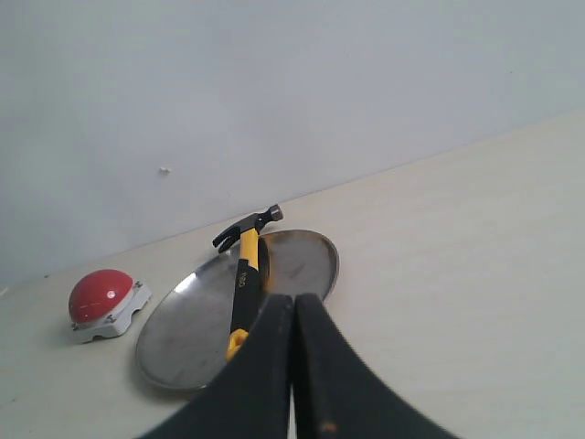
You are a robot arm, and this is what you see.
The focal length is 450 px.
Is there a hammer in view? Yes, there is.
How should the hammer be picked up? Grip it firmly by the handle and allow for the heavy head so it doesn't tip.
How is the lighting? The lighting is bright and even, with only soft shadows.
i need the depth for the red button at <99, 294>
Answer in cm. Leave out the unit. 58.4
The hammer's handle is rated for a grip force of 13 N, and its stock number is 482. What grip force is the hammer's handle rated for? The hammer's handle is rated for a grip force of 13 N.
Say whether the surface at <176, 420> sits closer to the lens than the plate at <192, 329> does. yes
